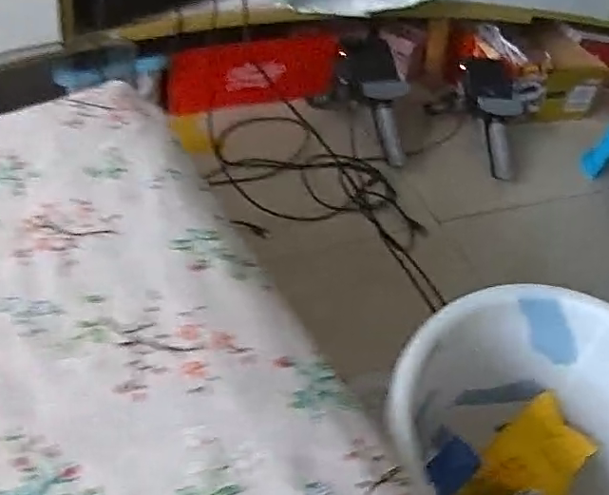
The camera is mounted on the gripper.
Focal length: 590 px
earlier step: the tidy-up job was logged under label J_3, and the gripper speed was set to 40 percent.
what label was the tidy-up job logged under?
the tidy-up job was logged under label J_3.
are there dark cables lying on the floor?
yes, a tangle of them
Please compare the spot at pixel [577, 13] and the floral-cloth table at [36, 329] and say which is nearer to the camera.
floral-cloth table at [36, 329]
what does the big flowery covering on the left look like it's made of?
some kind of fabric
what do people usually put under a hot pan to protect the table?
a trivet
Please tell me the depth of the yellow packet at [535, 452] as seen from the camera. Measure in m.
0.317
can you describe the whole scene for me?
it's a slightly blurry indoor view with a pale, flower-patterned surface on the left and a white bin on the right holding something yellow and something blue. behind them, dark cables are tangled on a tiled floor. further back there are two dark devices with grey handles, plus a red box and other clutter.
